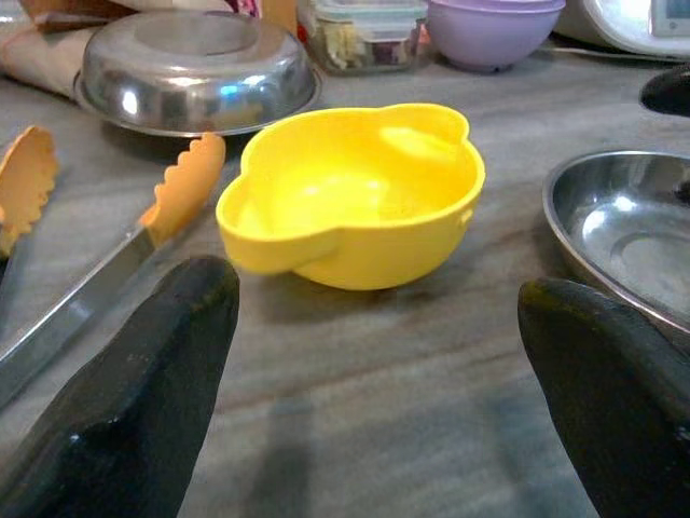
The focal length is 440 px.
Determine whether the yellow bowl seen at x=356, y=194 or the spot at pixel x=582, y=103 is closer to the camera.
The yellow bowl seen at x=356, y=194, it seems.
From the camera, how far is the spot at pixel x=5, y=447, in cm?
Its depth is about 14.8 cm.
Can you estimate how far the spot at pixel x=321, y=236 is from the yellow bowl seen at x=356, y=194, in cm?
Best guess: 9.3 cm.
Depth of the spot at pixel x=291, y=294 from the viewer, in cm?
About 20.1 cm from the camera.
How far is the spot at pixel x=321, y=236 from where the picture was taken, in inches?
Approximately 5.9 in.
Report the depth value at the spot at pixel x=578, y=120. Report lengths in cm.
Approximately 34.4 cm.
